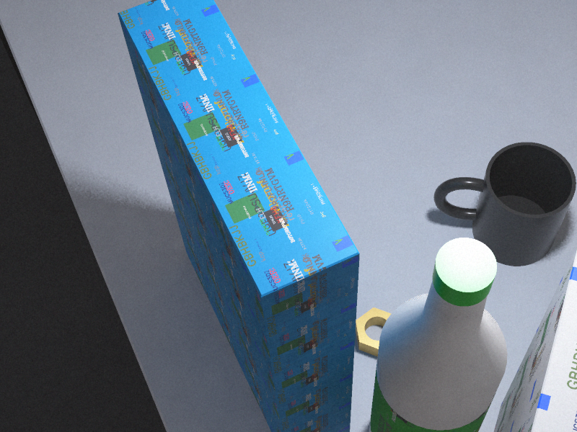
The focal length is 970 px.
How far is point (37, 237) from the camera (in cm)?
184.6
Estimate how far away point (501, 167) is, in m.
0.789
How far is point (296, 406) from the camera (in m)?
0.631
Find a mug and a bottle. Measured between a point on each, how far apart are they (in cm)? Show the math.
Mug: at (521, 190), depth ≈ 82.7 cm
Bottle: at (441, 349), depth ≈ 53.0 cm
Difference across the image ≈ 14.9 cm
Depth difference = 82.7 − 53.0 = 29.7 cm
Straight-line distance = √(difference across the image² + depth difference²) = √(14.9² + 29.7²) = 33.2 cm
